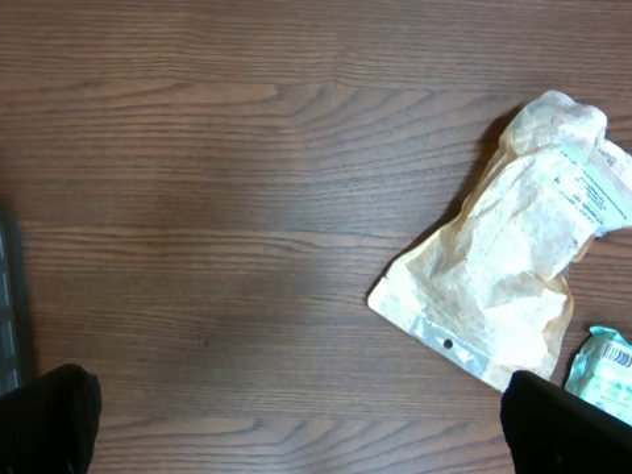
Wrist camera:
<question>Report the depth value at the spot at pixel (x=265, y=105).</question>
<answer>approximately 360 millimeters</answer>
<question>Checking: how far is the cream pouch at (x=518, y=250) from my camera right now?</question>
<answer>approximately 336 millimeters</answer>
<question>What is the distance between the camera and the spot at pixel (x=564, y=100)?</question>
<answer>approximately 336 millimeters</answer>
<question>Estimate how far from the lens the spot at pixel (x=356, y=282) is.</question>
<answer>approximately 368 millimeters</answer>
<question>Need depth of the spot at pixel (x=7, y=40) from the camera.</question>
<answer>approximately 345 millimeters</answer>
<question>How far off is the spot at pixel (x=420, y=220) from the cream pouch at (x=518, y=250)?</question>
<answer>approximately 79 millimeters</answer>
